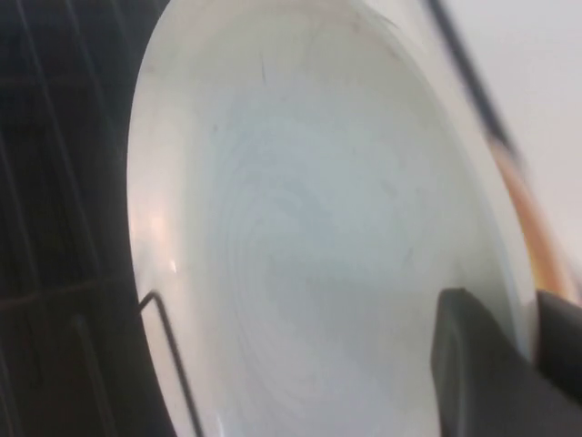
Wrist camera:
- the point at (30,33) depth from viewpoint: 13.1 inches
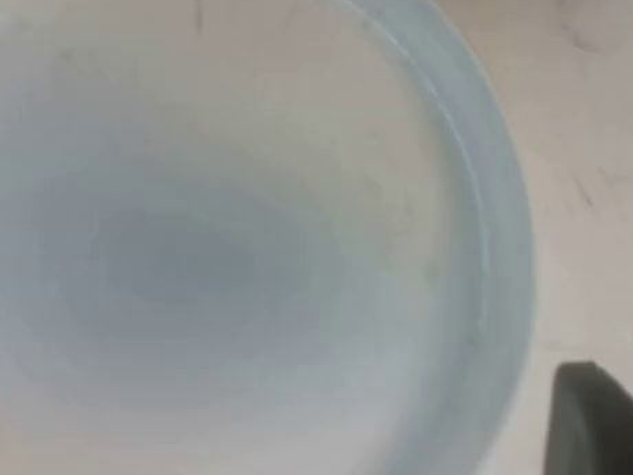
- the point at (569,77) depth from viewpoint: 7.9 inches
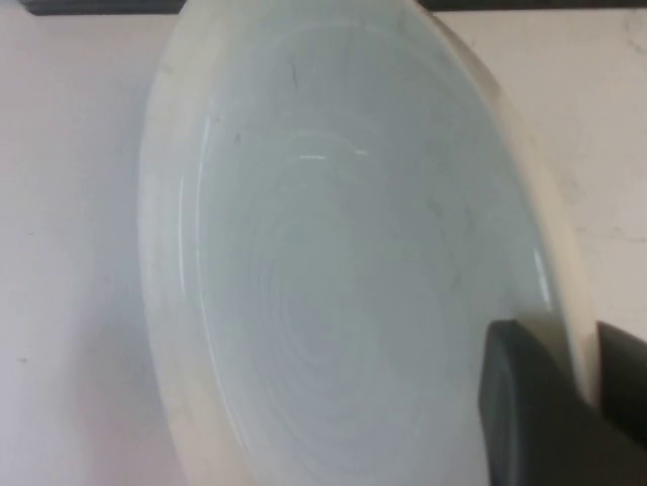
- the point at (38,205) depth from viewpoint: 15.2 inches
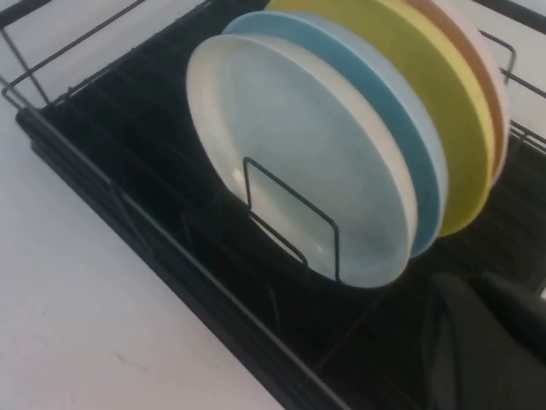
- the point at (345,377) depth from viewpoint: 13.2 inches
